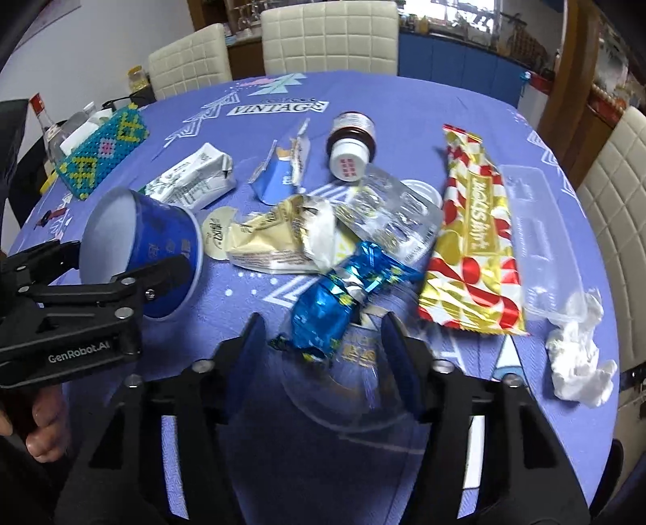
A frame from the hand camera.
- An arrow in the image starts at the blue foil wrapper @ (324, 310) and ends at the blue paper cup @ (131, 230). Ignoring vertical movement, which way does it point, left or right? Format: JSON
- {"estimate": "left"}
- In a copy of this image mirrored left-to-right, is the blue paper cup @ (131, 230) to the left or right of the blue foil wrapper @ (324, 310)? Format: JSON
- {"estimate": "right"}
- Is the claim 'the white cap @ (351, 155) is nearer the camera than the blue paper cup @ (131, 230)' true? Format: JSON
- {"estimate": "no"}
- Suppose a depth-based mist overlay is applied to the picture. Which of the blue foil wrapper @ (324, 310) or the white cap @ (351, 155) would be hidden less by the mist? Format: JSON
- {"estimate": "the blue foil wrapper"}
